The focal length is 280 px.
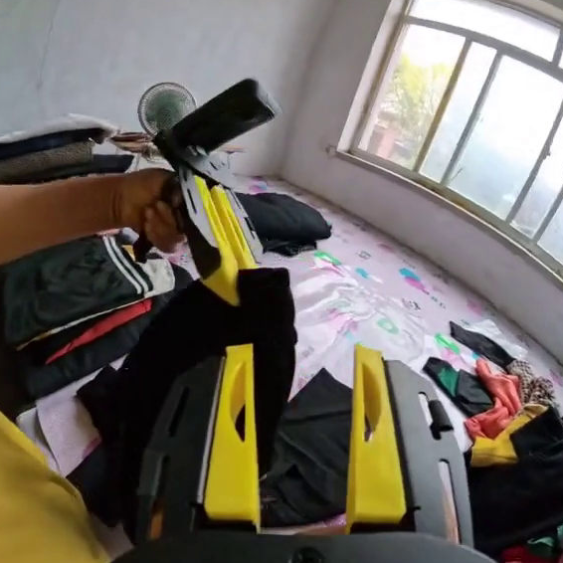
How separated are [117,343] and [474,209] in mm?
2372

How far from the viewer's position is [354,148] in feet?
7.860

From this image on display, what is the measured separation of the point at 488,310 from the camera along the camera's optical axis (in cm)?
158.8

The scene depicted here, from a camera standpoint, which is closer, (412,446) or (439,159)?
(412,446)

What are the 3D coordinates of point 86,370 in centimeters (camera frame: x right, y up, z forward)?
(-48.5, -19.0, 56.3)

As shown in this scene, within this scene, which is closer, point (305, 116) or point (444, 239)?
point (444, 239)

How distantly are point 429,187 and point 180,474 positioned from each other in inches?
97.55

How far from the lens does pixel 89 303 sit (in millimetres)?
565

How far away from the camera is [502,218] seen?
172.9 centimetres

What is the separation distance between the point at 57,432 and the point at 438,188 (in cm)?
258.1

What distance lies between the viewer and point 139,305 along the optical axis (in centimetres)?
70.6

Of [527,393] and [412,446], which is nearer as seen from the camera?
[412,446]

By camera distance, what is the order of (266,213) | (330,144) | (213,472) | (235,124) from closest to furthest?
(213,472) < (235,124) < (266,213) < (330,144)

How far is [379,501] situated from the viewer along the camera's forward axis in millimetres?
49

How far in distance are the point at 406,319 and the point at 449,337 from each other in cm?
23.7

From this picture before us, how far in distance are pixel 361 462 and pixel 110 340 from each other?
0.742 meters

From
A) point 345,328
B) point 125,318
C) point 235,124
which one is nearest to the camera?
point 235,124

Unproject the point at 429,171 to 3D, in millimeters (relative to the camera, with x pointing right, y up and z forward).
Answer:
(1177, 952, 2056)

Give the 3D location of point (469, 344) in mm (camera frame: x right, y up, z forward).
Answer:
(900, -260, 1119)

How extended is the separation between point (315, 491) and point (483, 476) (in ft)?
1.585

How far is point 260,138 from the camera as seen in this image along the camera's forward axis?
2.413m

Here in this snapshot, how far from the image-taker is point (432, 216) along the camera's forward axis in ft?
6.250

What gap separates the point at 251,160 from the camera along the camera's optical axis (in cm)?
251.4
